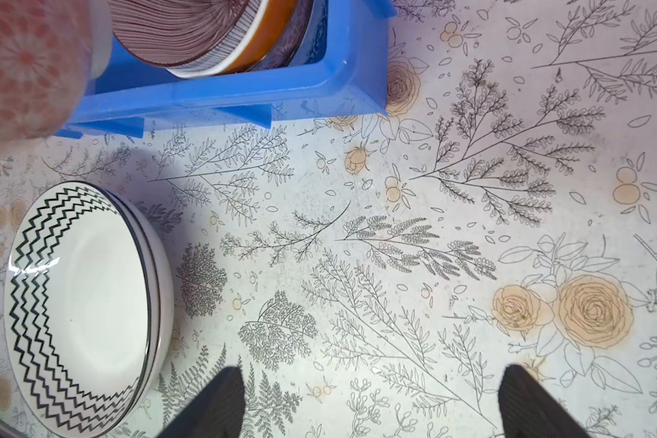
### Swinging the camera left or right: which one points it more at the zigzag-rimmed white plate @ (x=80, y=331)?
Left

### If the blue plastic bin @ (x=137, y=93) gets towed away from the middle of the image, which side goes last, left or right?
Right

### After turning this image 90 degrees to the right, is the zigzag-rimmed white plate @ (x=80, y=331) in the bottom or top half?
Top

